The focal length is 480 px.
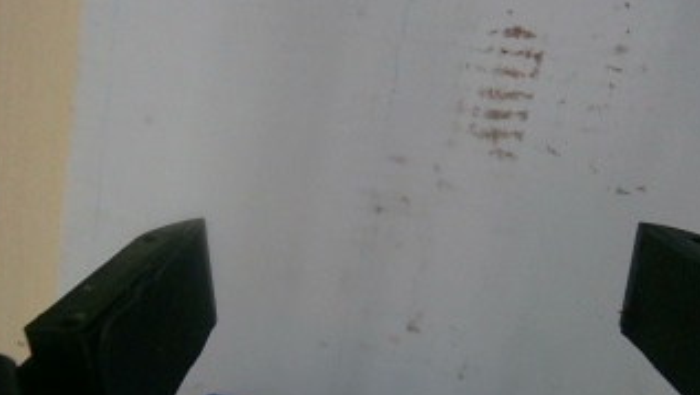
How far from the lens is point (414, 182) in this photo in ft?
0.919

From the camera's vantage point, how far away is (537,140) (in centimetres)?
26.4

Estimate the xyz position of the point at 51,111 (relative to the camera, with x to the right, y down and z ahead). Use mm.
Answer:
(-204, -59, 337)

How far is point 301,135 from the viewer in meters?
0.290

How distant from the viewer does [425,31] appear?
0.270m

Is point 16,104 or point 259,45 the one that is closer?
point 259,45

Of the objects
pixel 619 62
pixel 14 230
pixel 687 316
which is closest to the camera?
pixel 687 316

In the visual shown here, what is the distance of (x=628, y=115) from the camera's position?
9.99 inches

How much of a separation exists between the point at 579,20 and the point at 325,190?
0.555 ft

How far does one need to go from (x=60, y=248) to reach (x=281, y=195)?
6.47 inches

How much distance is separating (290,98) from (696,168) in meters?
0.230

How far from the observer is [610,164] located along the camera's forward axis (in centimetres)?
25.8

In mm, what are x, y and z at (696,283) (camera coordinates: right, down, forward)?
(51, 13, 68)

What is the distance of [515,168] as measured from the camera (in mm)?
268

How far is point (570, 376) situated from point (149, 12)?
337mm

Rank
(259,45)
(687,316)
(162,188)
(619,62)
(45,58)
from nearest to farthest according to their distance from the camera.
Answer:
(687,316)
(619,62)
(259,45)
(162,188)
(45,58)

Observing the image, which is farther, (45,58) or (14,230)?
(14,230)

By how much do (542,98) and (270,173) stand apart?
0.163 m

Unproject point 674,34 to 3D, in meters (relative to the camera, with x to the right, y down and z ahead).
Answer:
(0.170, -0.086, 0.245)

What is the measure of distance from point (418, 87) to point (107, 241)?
22.8cm

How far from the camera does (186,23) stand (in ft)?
0.974

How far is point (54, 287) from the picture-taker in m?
0.354

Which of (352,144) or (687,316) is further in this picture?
(352,144)
